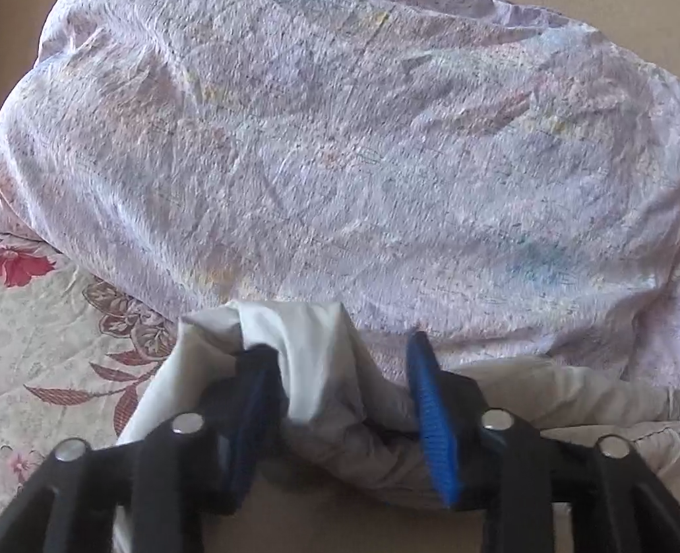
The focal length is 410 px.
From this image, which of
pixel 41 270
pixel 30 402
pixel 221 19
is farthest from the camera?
pixel 41 270

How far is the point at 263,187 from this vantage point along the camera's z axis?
10.64 inches

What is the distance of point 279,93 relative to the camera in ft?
0.850

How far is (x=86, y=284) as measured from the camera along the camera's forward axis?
0.929 ft

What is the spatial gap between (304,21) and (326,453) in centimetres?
26.1

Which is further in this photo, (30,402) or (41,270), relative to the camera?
(41,270)

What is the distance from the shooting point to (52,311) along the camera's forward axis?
0.253m

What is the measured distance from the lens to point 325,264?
27.5 centimetres

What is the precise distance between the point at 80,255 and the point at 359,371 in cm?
26.5

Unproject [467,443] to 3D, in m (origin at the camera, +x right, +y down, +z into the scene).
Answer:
(0.025, 0.034, 0.074)

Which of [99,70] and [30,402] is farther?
[99,70]

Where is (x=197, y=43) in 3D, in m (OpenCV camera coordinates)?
(-0.105, -0.167, 0.247)

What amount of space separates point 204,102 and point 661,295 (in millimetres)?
437

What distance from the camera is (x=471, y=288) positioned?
0.274 meters

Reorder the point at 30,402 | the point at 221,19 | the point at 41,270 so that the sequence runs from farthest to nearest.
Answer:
1. the point at 41,270
2. the point at 221,19
3. the point at 30,402

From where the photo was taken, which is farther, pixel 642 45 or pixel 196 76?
pixel 642 45

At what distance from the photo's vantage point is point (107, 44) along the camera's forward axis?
0.839 ft

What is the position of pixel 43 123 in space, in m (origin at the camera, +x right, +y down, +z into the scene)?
(-0.243, -0.119, 0.249)

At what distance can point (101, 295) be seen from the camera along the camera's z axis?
284mm

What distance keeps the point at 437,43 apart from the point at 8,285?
37.9 centimetres

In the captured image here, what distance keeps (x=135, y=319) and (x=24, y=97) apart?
0.226 metres

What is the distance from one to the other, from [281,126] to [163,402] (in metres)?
0.224

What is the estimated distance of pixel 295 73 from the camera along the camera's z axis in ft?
0.825
